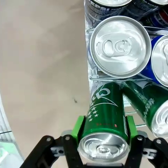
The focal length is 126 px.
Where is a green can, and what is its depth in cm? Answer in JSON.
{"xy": [104, 119], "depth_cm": 11.3}
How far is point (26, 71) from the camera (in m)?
0.225
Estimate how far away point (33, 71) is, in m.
0.227
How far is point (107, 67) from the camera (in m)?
0.101
